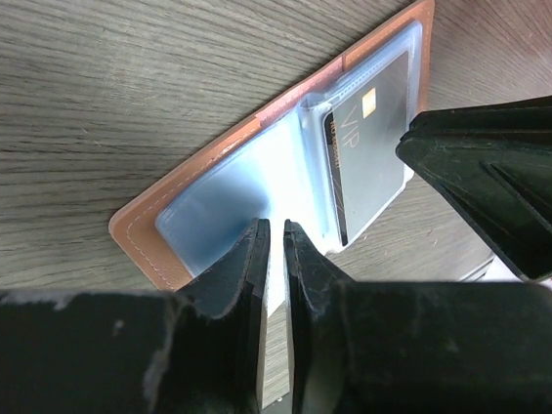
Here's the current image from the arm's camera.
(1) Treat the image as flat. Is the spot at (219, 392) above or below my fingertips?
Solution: below
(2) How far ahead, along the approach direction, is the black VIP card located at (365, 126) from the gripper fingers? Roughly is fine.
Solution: 0.04 m
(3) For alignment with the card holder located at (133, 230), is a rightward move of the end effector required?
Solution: no
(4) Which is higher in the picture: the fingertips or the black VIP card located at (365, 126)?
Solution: the black VIP card located at (365, 126)
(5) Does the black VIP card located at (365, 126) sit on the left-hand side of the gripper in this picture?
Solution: no
